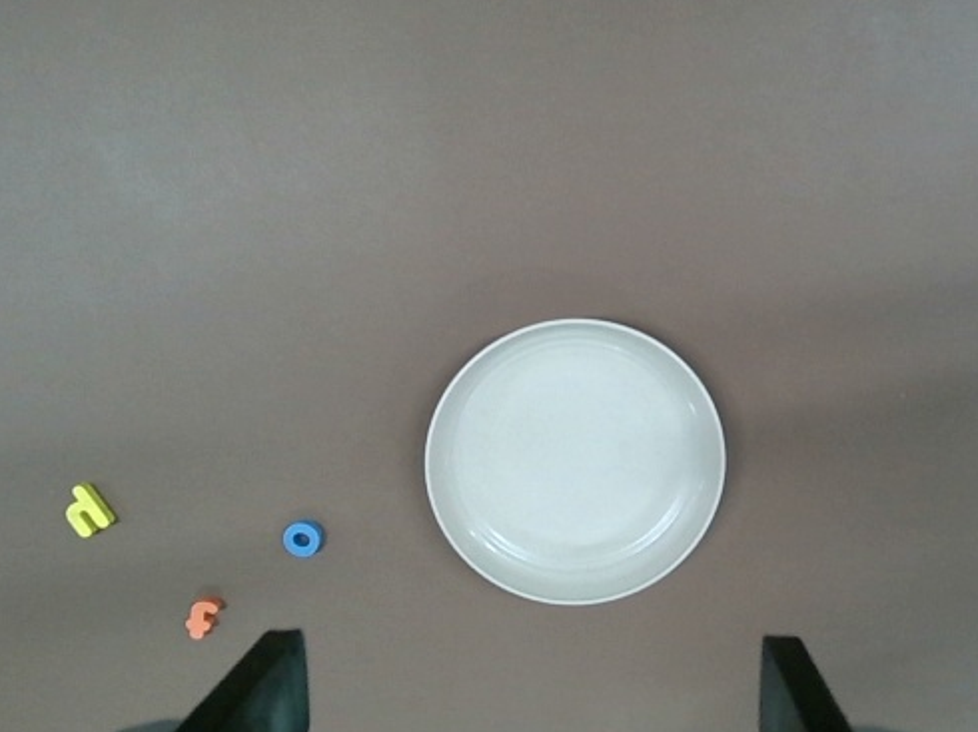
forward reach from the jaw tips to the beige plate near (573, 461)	0.365 m
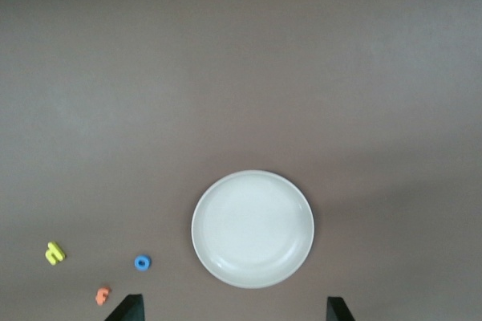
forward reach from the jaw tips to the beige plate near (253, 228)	0.355 m
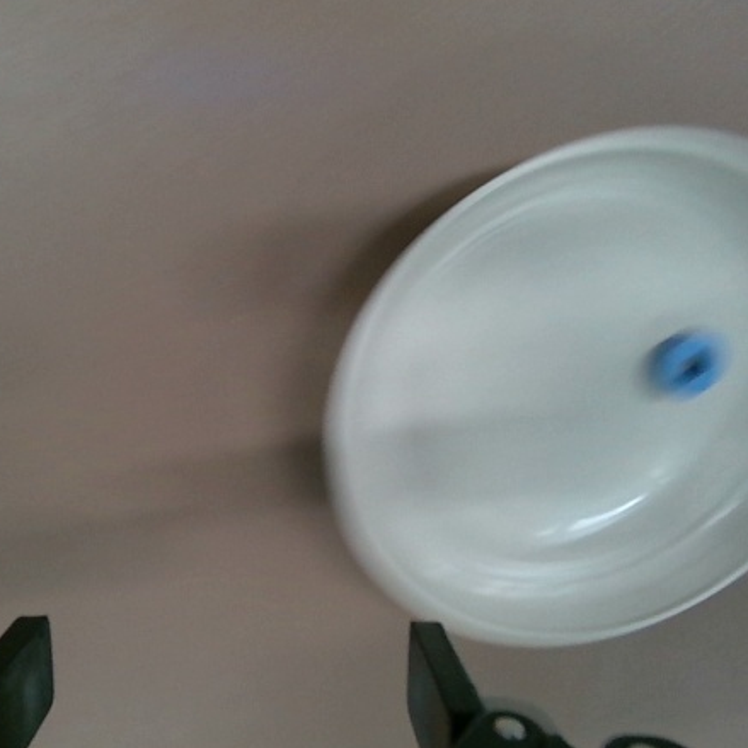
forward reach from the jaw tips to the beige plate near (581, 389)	0.100 m
